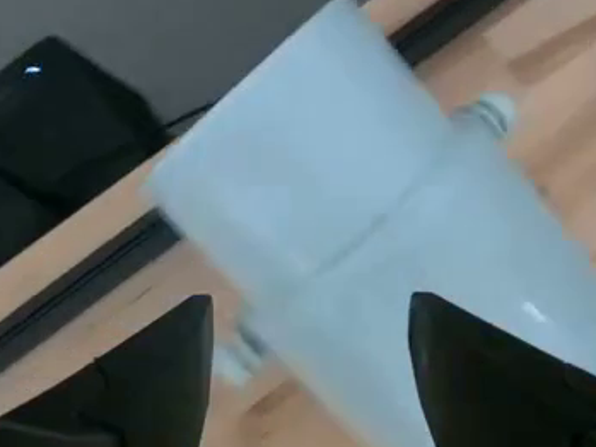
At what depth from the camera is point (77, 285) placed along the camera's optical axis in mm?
279

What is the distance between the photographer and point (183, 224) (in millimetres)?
156

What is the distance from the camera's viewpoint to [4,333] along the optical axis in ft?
0.900

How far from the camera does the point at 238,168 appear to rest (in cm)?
14.3

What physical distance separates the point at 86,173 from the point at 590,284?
0.811 feet

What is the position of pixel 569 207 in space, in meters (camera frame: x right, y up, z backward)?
(0.151, 0.009, -0.317)

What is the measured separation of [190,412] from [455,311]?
1.87 inches

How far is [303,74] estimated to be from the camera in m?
0.142

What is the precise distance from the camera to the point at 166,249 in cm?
29.1

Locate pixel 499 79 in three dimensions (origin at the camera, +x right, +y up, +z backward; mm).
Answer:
(114, 82, -322)

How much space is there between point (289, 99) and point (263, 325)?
6.6 centimetres

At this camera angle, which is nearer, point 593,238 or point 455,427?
point 455,427

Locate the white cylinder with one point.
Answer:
[398, 256]

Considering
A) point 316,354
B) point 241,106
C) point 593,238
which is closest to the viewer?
point 241,106

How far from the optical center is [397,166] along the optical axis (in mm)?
149

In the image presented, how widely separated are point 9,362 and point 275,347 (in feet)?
0.634

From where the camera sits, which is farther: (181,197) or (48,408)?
(181,197)

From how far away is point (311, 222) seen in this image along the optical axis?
0.146 metres
